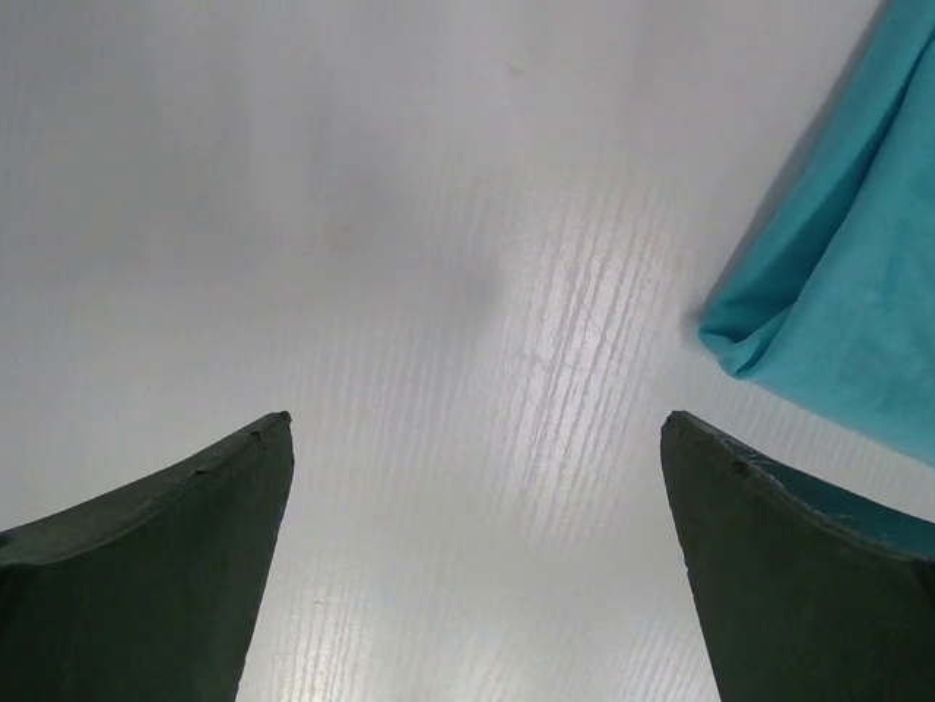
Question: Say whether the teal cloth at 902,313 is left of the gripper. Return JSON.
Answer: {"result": false}

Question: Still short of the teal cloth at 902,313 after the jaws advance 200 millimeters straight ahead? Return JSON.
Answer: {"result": false}

